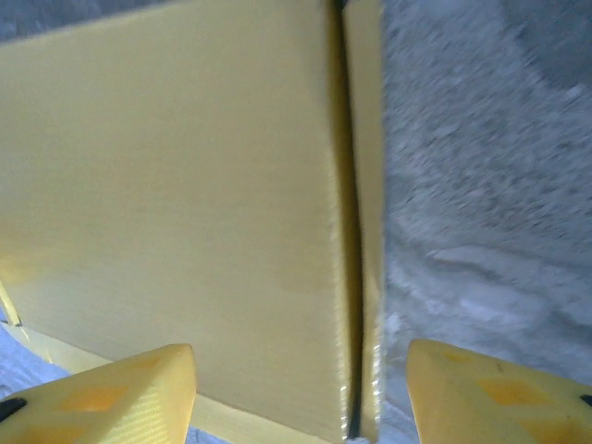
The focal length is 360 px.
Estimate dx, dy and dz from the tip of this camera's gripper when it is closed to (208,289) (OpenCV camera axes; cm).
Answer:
(-3.3, -1.2, 3.5)

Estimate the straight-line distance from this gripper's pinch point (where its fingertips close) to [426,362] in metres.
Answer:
0.031

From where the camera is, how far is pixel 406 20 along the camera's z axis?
0.314ft

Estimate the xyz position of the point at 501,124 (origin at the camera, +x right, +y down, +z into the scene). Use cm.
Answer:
(5.5, -2.6, 9.6)

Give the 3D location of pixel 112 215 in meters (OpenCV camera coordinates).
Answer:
(-0.070, -0.003, 0.136)

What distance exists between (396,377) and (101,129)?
5.65 inches

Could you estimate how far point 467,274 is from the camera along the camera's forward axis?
0.115m

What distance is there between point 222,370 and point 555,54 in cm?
14.6

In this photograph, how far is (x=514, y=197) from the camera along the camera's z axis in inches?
3.99

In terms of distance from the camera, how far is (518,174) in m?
0.099

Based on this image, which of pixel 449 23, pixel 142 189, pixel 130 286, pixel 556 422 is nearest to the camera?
pixel 556 422

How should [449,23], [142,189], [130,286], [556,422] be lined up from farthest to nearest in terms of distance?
1. [130,286]
2. [142,189]
3. [449,23]
4. [556,422]

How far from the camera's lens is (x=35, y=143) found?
0.456 ft

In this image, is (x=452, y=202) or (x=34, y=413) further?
(x=452, y=202)

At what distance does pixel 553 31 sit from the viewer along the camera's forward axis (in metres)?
0.084

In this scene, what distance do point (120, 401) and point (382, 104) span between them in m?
0.097

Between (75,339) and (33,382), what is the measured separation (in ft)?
0.620

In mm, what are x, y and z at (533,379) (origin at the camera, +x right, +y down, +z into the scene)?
(45, 30, 69)

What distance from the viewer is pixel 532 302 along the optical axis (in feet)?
0.362

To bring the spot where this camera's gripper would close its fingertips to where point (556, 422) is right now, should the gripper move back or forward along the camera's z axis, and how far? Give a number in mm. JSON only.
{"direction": "back", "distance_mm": 35}

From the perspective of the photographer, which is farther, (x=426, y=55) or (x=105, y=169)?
(x=105, y=169)

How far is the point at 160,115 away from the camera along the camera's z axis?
0.363ft

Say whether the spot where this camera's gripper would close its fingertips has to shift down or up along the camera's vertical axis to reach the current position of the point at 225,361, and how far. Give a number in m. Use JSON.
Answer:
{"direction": "down", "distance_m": 0.018}

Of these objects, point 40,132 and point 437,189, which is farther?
point 40,132

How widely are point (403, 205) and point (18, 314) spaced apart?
0.216 m

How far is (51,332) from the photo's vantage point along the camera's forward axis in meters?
0.192

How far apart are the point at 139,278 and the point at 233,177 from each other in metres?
0.067
